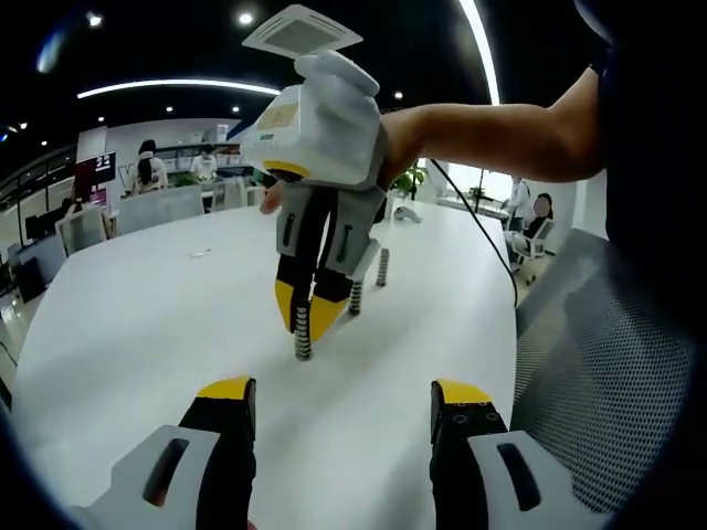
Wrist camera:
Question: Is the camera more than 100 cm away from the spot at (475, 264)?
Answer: no

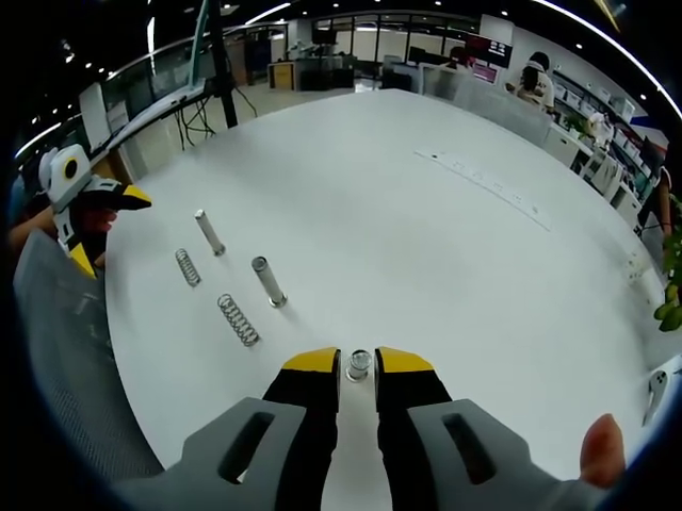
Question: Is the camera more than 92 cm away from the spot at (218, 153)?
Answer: no

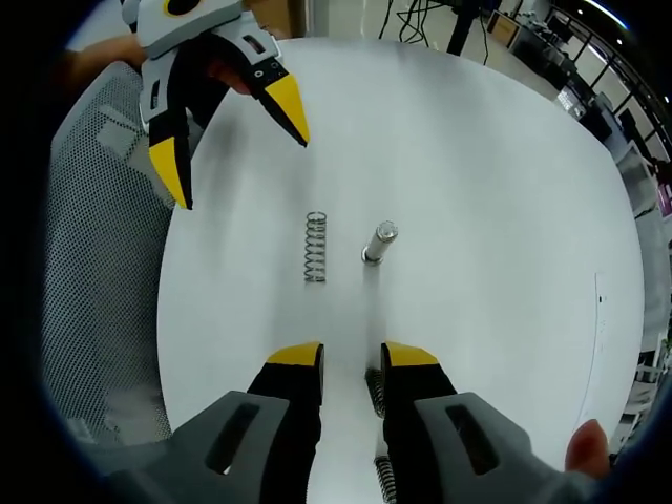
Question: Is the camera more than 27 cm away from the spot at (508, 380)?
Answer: no

